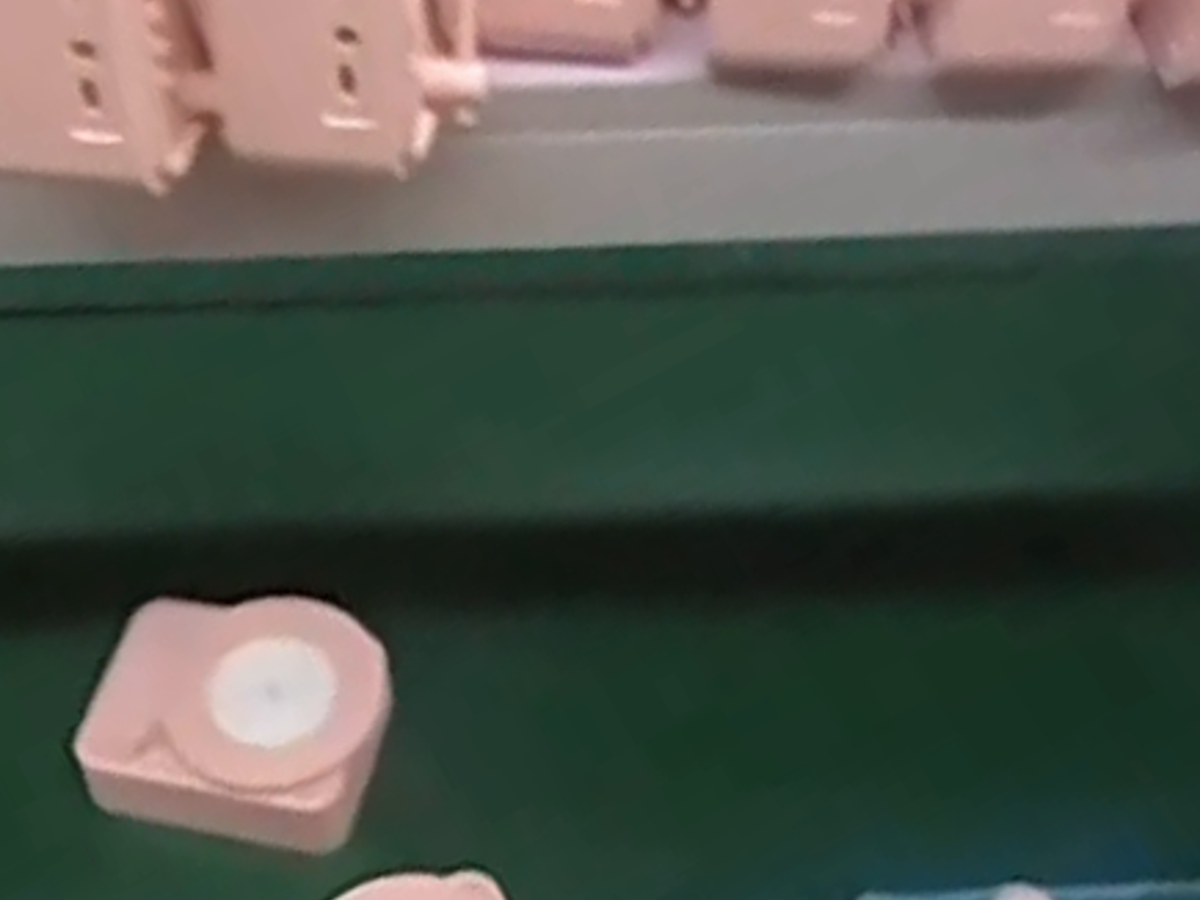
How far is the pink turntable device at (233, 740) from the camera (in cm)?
82.5
